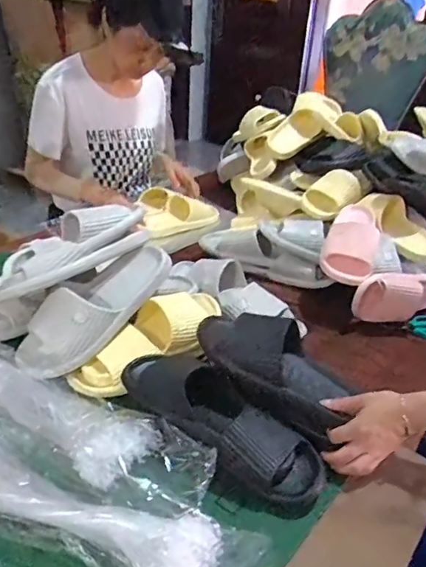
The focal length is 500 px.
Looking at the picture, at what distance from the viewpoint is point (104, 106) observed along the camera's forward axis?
138.1 cm

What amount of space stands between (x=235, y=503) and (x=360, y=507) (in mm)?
162

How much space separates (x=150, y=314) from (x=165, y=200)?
0.687m

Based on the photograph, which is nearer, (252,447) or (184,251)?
(252,447)

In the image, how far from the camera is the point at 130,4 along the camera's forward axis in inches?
48.61

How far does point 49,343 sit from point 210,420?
0.934 ft

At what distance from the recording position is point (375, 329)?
3.378 feet

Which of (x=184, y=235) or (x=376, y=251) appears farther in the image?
(x=184, y=235)

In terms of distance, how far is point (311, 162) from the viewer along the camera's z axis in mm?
1351

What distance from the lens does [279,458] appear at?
24.36 inches

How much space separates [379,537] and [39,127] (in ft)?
4.047

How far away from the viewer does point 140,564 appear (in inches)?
19.62

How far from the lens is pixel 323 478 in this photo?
613 millimetres

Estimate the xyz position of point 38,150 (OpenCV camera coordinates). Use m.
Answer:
(-0.452, -0.344, 1.365)

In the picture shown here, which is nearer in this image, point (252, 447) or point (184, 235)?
point (252, 447)

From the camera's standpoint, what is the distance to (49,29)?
8.467ft

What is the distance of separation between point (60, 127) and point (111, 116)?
5.46 inches

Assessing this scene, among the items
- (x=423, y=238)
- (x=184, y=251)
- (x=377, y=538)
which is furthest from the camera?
(x=184, y=251)

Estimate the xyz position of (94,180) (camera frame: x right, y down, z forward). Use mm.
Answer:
(-328, -285, 1443)

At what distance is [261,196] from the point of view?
49.23 inches

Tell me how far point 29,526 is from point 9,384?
0.228m

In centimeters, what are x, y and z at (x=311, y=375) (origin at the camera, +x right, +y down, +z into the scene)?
(13.8, 13.0, 68.1)

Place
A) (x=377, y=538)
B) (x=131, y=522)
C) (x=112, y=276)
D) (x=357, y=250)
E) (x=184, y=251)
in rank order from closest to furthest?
(x=131, y=522), (x=377, y=538), (x=112, y=276), (x=357, y=250), (x=184, y=251)
